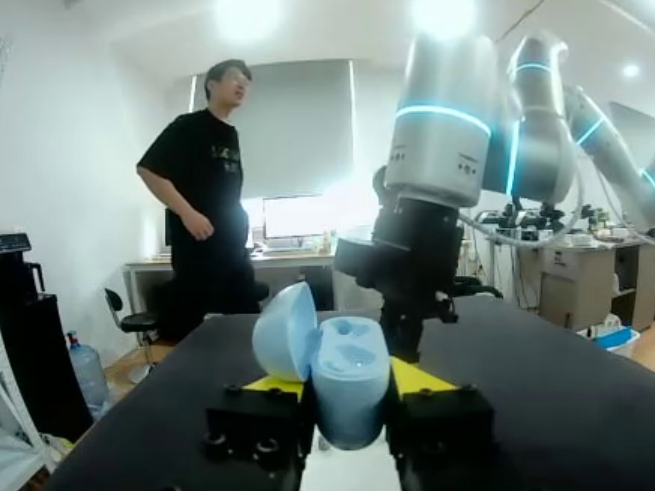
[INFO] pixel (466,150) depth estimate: 9.7 in.
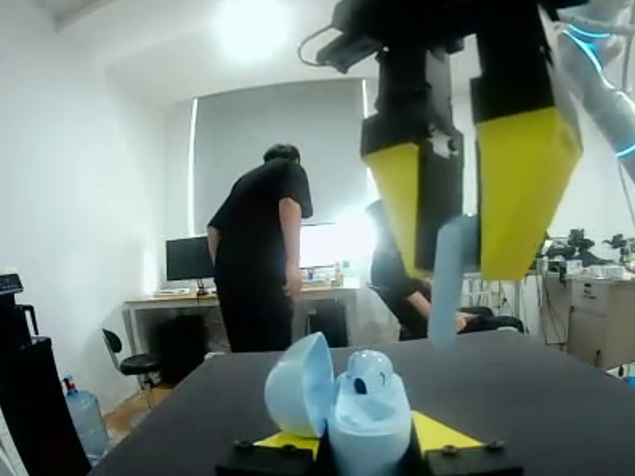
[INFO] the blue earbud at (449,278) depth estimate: 2.8 in.
